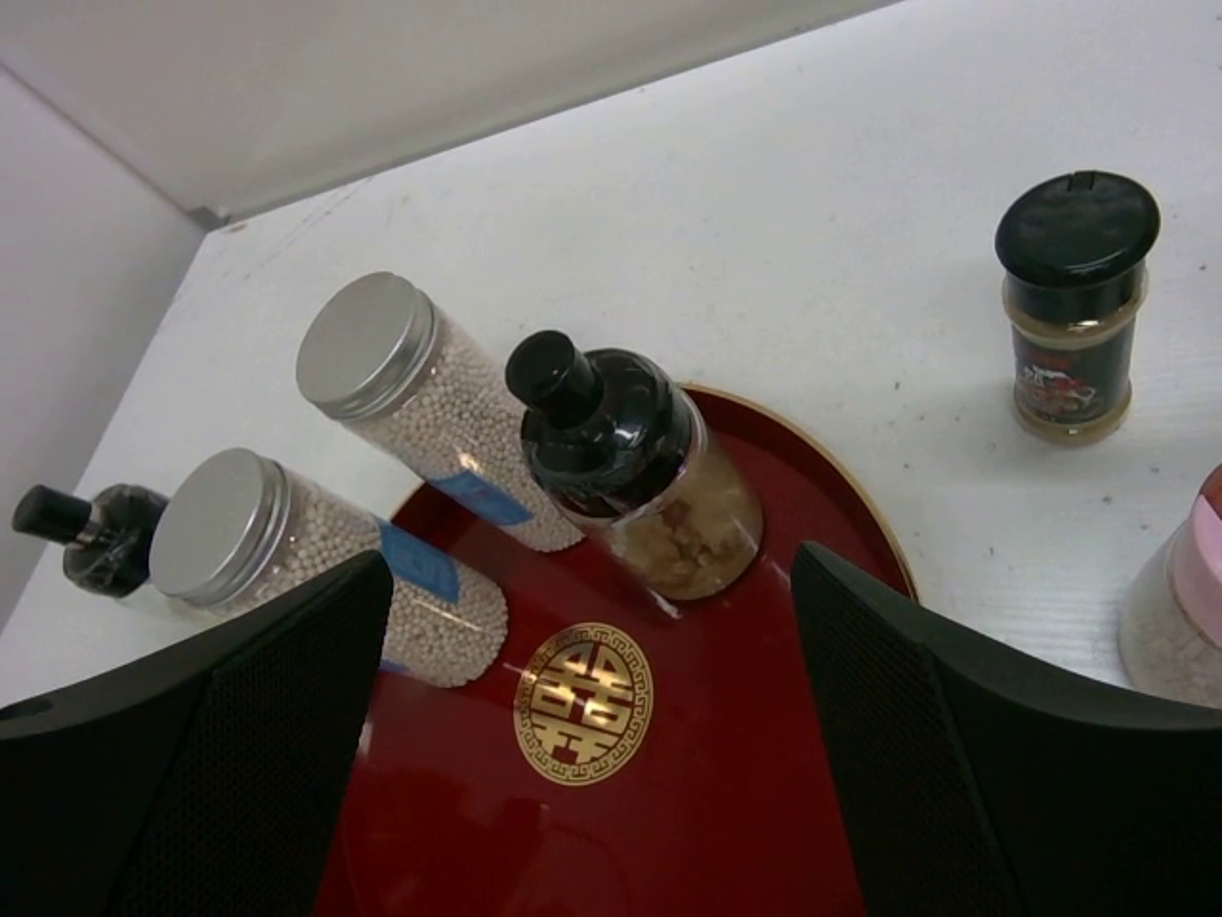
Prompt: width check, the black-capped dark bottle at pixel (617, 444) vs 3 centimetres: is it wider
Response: Yes.

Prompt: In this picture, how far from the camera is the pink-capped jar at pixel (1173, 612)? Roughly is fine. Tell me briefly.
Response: Approximately 19 centimetres.

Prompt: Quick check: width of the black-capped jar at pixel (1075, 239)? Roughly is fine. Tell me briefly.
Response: That'd be about 4 centimetres.

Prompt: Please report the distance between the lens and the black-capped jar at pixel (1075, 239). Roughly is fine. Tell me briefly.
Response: That's 21 centimetres.

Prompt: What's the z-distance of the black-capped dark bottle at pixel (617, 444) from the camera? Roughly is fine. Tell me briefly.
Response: Depth: 25 centimetres.

